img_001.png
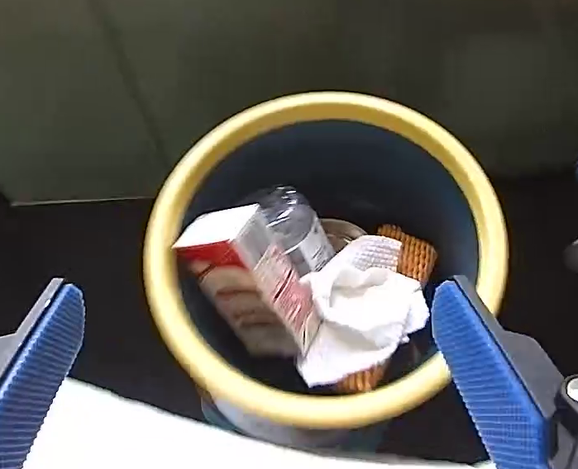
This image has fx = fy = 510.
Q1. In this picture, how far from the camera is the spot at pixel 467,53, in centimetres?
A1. 68.6 cm.

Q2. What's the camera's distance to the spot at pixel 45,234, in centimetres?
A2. 103.8 cm.

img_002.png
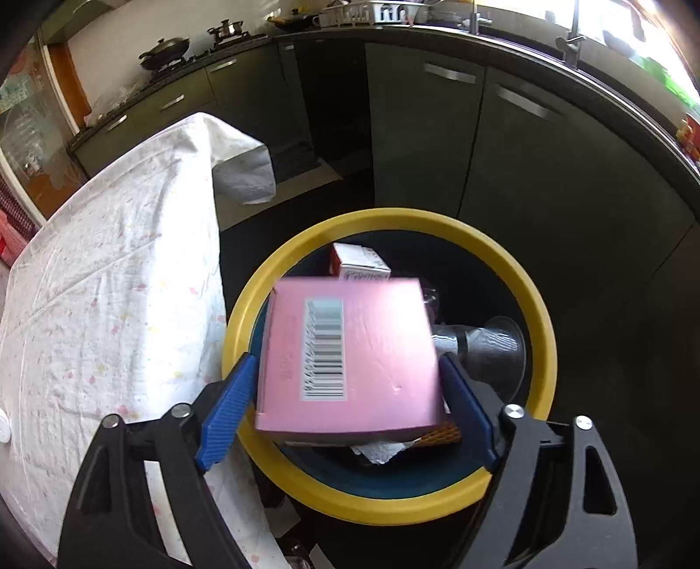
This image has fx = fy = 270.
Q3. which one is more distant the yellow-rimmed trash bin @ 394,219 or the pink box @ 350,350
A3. The yellow-rimmed trash bin.

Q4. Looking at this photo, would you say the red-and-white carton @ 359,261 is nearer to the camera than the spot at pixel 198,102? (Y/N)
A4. Y.

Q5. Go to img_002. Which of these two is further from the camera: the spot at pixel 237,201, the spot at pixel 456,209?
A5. The spot at pixel 456,209.

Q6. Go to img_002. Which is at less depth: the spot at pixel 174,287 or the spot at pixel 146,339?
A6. The spot at pixel 146,339.

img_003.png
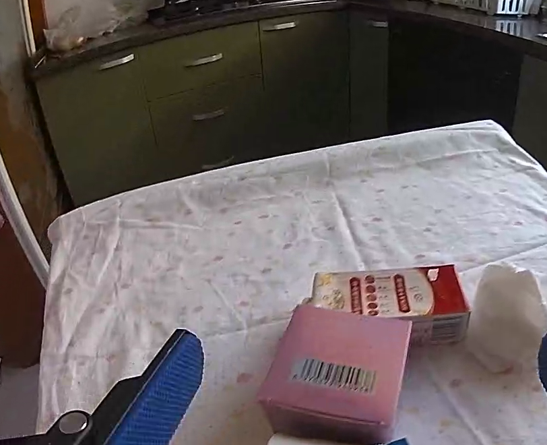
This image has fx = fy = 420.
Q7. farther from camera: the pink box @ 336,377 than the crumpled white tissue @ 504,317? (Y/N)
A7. N.

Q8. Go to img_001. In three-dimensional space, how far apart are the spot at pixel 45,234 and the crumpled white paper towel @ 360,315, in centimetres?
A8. 90.7 cm.

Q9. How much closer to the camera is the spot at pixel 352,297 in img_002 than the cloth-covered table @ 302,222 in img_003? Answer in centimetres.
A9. 32.8 cm.

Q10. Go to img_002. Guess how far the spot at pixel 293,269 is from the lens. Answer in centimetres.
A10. 21.8 cm.

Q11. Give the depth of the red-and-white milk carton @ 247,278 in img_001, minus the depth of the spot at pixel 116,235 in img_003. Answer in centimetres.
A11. -12.3 cm.

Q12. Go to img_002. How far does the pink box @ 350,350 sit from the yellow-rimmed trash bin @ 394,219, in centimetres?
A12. 15.2 cm.

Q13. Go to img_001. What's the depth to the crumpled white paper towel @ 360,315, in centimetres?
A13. 34.7 cm.

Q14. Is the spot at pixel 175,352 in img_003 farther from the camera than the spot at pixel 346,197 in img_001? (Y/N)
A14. N.

